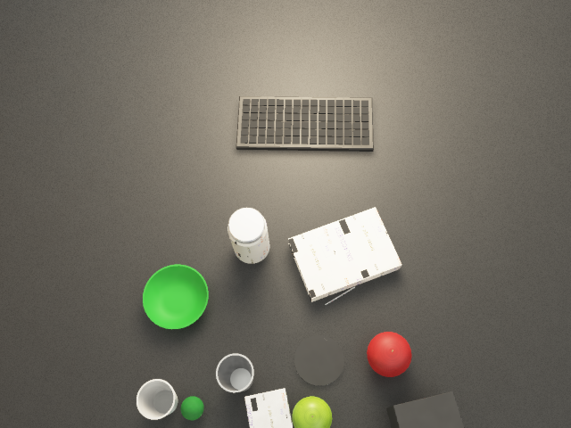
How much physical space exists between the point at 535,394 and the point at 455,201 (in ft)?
1.345

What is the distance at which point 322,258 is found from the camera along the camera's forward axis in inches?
47.28

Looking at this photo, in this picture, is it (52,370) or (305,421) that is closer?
(305,421)

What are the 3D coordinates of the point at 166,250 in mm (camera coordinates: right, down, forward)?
(-248, 75, 1249)

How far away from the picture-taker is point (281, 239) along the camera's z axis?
4.107ft

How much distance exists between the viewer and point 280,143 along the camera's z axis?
1.313 meters

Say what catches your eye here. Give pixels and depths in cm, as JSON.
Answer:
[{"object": "ball", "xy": [192, 407], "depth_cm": 109.6}, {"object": "keyboard", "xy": [305, 124], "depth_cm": 132.8}, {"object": "jar", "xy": [249, 235], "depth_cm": 110.7}, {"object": "bowl", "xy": [175, 296], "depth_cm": 121.0}]

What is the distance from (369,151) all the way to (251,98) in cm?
29.3

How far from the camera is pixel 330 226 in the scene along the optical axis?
1.225m

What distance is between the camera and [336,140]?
4.304ft

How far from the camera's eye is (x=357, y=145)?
1.309 meters

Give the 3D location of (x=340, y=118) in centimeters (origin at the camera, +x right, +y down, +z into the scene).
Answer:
(12.2, -21.3, 133.1)

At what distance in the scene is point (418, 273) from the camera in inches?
48.00

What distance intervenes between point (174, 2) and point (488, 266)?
96.4 centimetres

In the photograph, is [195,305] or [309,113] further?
[309,113]

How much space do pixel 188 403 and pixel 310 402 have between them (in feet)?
0.731

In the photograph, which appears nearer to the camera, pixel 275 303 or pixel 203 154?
pixel 275 303

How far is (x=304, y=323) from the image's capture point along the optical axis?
3.900 feet
